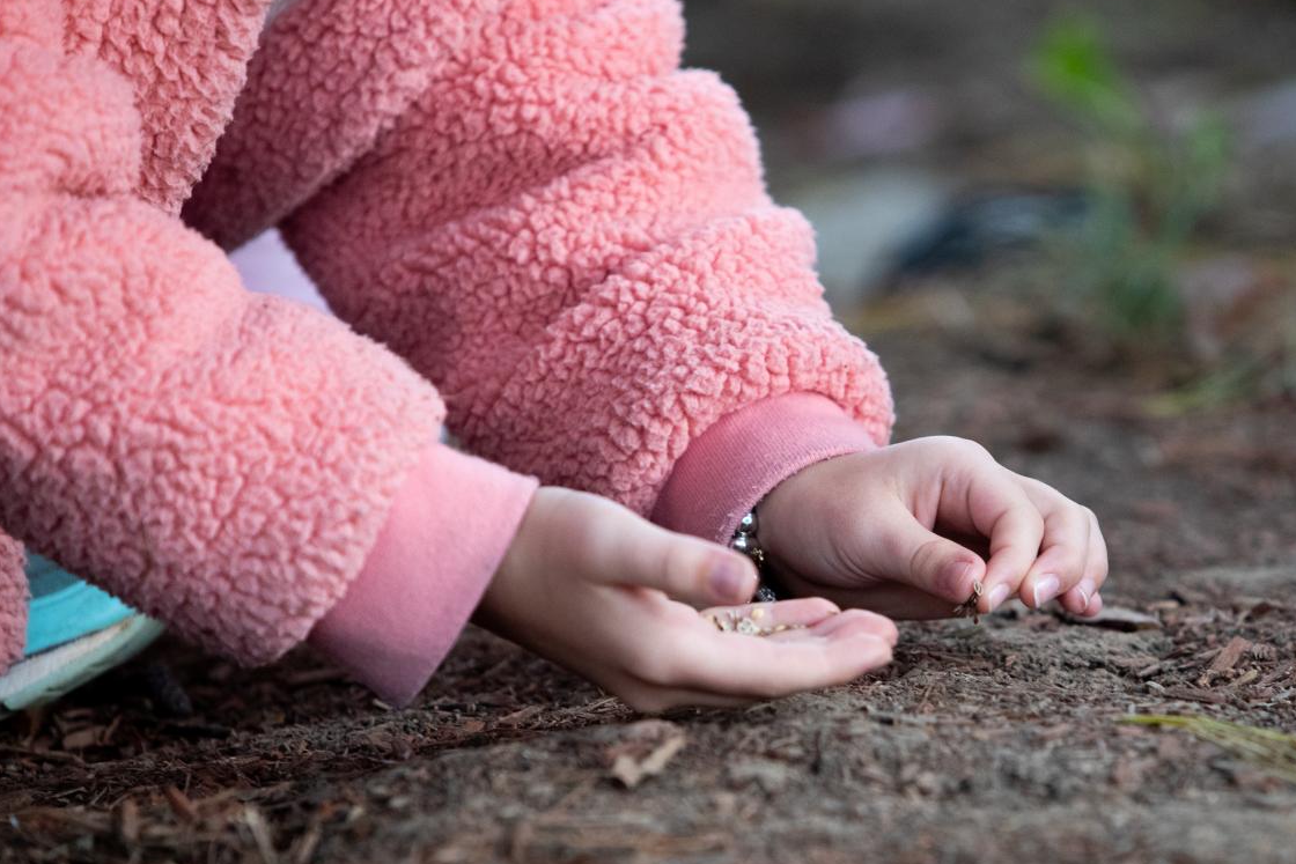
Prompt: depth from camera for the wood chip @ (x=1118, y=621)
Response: Looks like 90.6 cm.

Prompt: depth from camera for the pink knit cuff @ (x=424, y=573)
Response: Looks like 74.1 cm.

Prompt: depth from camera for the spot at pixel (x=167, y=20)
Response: Looks like 79.3 cm.

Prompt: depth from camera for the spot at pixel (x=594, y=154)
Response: Looks like 88.0 cm.

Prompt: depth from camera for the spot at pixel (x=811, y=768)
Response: Looks like 72.9 cm.

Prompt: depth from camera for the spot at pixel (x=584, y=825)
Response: Looks like 69.5 cm.

